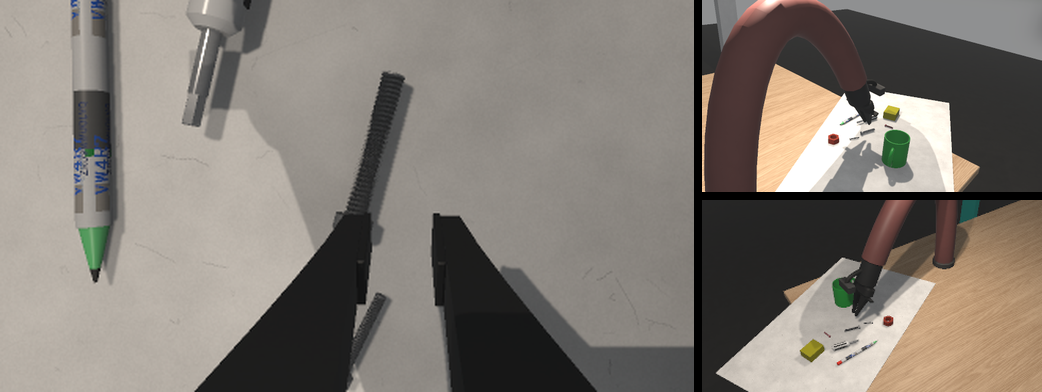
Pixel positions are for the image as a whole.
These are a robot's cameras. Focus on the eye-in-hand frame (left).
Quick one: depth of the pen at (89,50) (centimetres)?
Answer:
Roughly 16.2 centimetres.
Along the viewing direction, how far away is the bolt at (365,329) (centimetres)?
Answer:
Approximately 15.6 centimetres.
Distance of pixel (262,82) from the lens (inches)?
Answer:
The depth is 6.4 inches.
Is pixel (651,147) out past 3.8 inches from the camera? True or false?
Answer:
true
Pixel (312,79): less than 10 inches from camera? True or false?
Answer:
true
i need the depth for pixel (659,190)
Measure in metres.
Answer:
Close to 0.144 metres.
